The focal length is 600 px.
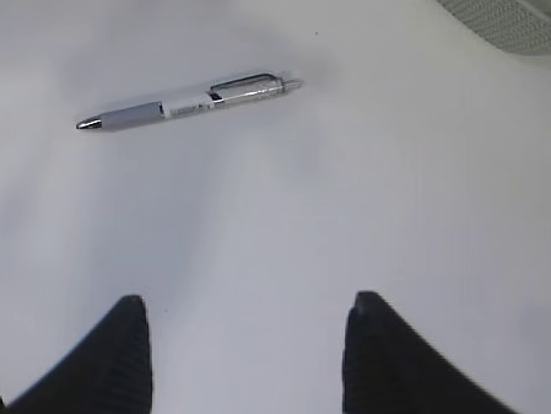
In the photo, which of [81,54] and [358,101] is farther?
[358,101]

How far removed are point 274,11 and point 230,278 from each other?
0.604 ft

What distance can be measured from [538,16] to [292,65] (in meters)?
0.152

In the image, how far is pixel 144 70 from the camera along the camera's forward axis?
393 millimetres

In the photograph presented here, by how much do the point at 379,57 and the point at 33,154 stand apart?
24.2cm

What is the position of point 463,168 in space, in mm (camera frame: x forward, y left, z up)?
(427, -131, 27)

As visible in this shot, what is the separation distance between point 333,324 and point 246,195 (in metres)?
0.103

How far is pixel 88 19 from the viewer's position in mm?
389

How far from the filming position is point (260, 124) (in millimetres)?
404

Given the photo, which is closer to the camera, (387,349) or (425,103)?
(387,349)

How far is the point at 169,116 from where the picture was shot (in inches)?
15.22

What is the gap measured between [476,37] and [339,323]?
0.740 ft

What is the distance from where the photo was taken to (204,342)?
1.275 ft

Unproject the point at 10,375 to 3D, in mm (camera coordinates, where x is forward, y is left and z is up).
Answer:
(367, 161, -102)

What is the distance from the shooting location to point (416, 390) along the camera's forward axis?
8.4 centimetres

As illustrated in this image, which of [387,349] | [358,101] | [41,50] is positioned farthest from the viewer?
[358,101]

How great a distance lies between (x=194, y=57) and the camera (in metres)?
0.399

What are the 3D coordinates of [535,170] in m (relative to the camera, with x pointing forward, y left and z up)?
(0.437, -0.184, 0.026)

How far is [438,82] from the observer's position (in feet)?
1.407

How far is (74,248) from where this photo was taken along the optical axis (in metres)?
0.378

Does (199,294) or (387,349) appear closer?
(387,349)

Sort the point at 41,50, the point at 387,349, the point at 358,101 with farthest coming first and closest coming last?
the point at 358,101
the point at 41,50
the point at 387,349

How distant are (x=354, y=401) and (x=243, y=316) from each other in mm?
283
